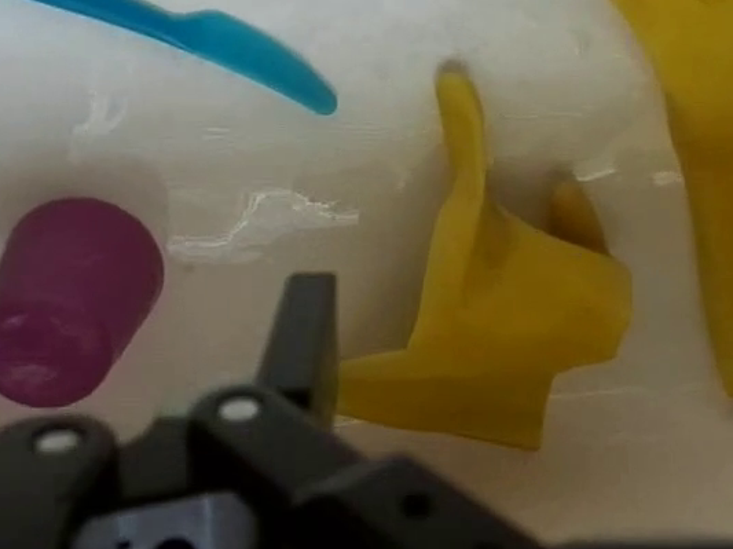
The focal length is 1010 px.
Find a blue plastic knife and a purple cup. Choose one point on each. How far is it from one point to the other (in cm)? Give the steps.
Blue plastic knife: pixel (150, 19), depth ≈ 45.0 cm
Purple cup: pixel (69, 302), depth ≈ 42.2 cm
Difference in the image plane ≈ 12.6 cm
Depth difference = 45.0 - 42.2 = 2.8 cm
Distance = √(difference in the image plane² + depth difference²) = √(12.6² + 2.8²) = 12.9 cm
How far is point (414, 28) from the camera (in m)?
0.47
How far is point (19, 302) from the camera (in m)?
0.42
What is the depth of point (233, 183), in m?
0.49
